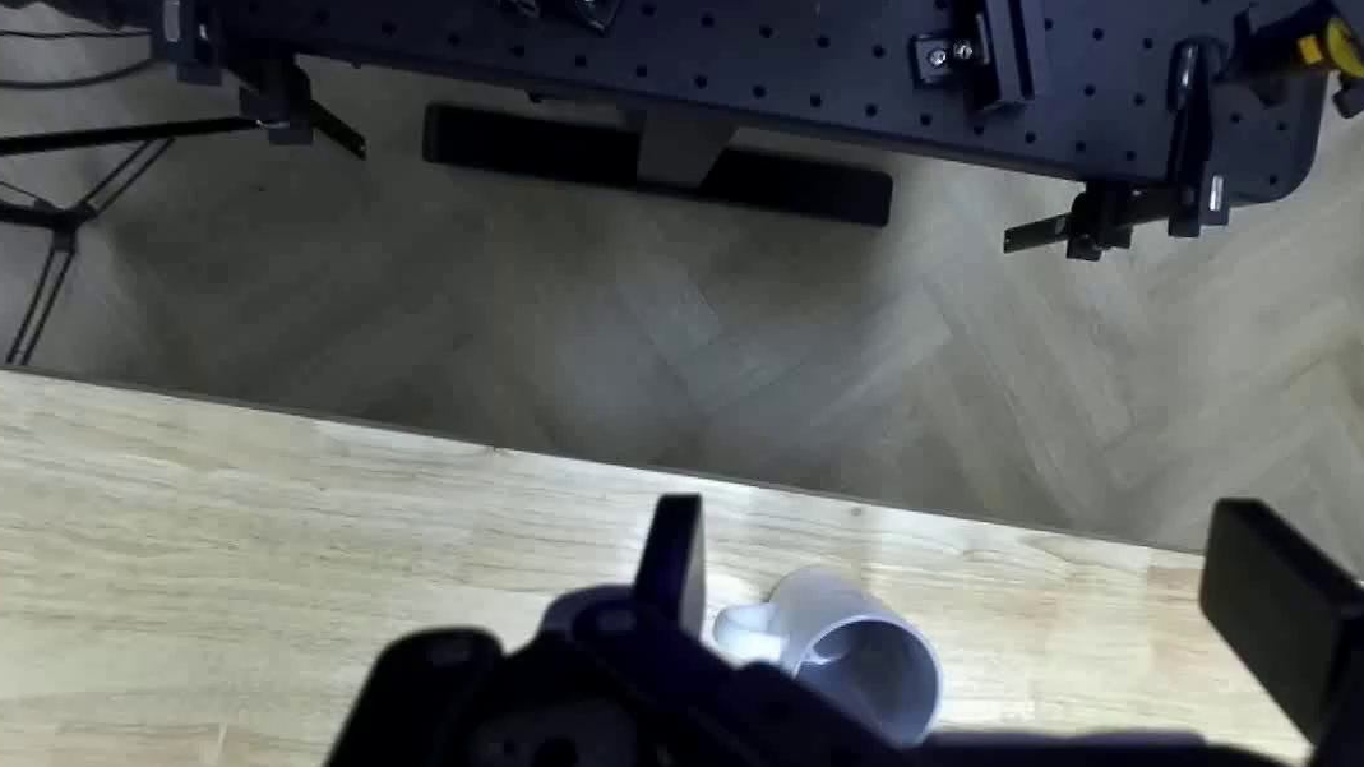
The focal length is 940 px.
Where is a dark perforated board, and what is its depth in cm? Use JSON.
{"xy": [780, 51], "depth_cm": 51.1}
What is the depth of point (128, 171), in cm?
112.0
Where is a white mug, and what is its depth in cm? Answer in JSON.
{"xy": [832, 600], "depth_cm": 53.0}
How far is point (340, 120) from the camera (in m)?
1.12
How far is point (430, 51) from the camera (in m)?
0.49
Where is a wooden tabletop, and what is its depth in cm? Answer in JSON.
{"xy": [217, 571], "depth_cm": 54.7}
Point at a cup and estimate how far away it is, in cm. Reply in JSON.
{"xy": [845, 654], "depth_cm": 61.3}
